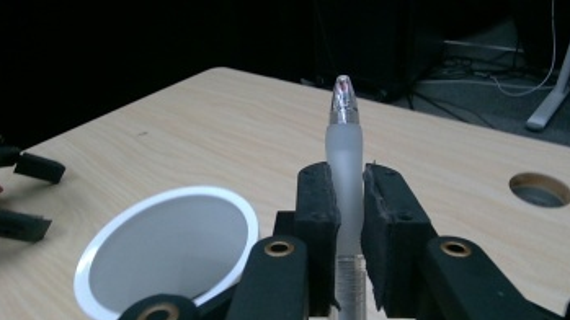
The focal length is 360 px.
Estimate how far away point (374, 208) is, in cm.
8.4
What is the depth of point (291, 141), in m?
0.420
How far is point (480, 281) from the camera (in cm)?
6.0
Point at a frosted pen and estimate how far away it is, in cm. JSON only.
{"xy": [347, 283], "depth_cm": 9.4}
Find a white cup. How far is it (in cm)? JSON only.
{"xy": [172, 247], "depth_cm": 21.5}
